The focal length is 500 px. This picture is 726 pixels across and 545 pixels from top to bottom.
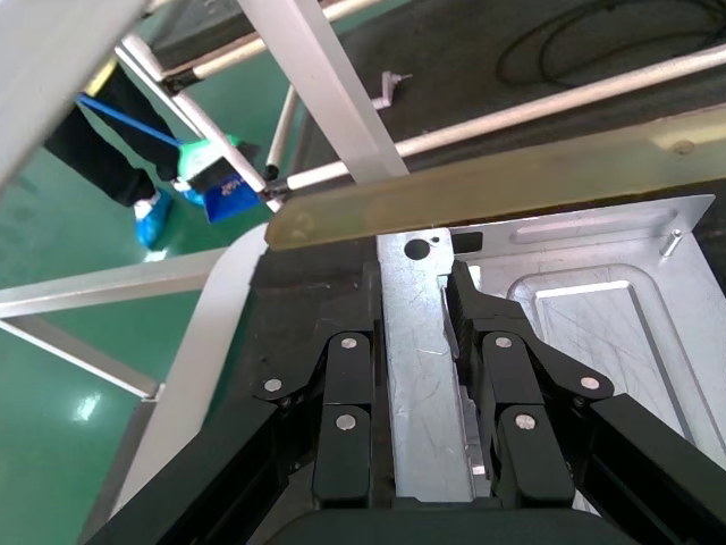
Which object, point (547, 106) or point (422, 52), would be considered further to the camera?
point (422, 52)

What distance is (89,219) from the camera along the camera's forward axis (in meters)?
1.666

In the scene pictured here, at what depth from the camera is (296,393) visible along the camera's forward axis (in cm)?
10.8

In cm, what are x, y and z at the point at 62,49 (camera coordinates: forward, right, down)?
(14.5, -8.5, -6.4)

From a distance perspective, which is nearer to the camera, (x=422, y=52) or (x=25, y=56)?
(x=25, y=56)

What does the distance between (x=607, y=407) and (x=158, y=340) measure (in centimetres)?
120.5

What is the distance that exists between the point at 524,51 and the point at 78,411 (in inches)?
49.29

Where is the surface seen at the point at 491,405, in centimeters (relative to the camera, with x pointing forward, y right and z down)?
(10.1, 2.7, 2.8)

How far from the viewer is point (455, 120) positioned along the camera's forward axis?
92.7cm

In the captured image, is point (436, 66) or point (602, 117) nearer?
point (602, 117)

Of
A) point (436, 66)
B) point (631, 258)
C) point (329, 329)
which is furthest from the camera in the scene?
point (436, 66)

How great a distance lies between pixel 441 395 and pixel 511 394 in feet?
0.126

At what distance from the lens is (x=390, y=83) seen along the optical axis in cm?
108.7

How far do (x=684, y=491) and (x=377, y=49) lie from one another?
50.29 inches

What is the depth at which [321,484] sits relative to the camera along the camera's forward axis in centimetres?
8.1

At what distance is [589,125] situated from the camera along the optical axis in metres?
0.715

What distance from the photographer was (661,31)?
81.3 cm

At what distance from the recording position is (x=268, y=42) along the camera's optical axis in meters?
0.275

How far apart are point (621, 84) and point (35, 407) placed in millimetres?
1417

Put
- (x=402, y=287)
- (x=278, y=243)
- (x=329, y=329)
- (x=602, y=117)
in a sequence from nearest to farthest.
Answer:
(x=329, y=329)
(x=402, y=287)
(x=278, y=243)
(x=602, y=117)

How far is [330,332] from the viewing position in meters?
0.129

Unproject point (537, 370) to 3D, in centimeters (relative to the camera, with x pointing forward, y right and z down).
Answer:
(11.3, 4.1, 2.3)

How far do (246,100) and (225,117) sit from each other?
0.303 feet
